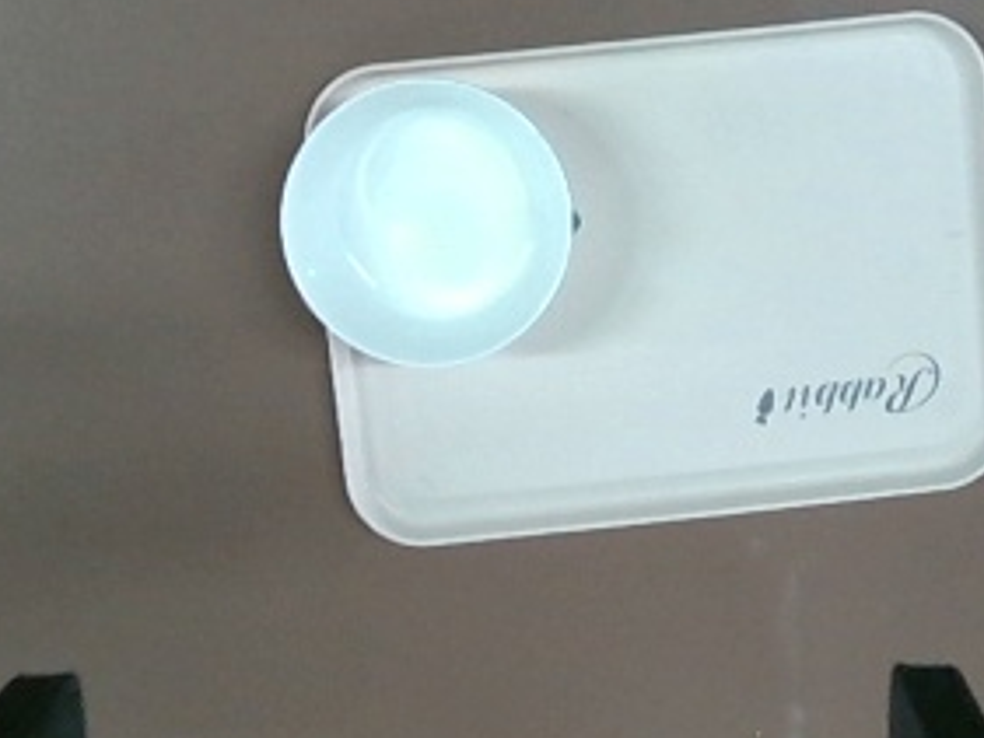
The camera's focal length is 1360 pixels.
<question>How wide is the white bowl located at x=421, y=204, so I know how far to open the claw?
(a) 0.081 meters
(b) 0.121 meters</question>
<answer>b</answer>
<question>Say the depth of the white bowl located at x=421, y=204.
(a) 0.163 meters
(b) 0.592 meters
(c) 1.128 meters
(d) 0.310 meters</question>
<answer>b</answer>
